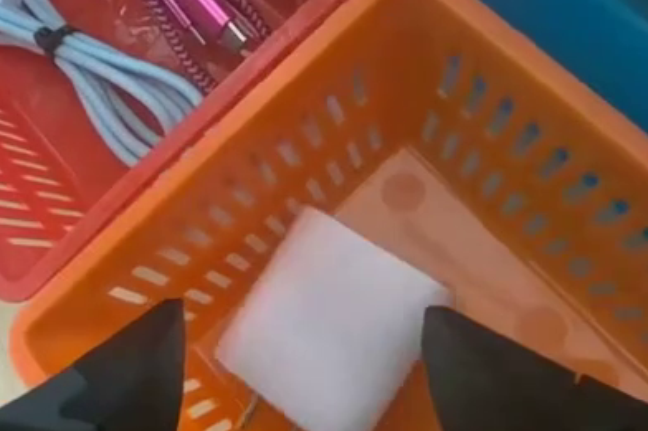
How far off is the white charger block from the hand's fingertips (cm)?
Looks like 1.4 cm.
